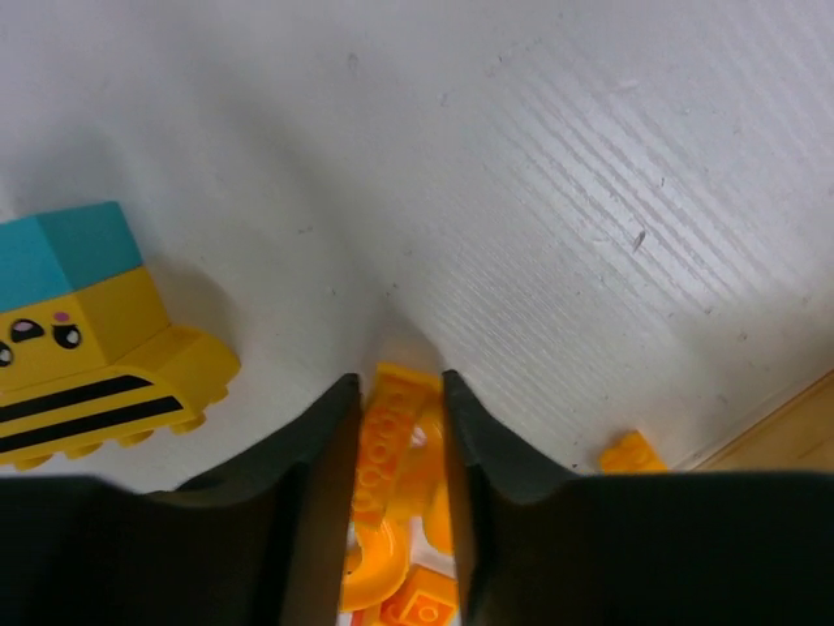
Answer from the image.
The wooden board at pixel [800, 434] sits 15.5cm from the camera.
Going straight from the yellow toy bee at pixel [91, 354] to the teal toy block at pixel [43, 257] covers 2.5cm.
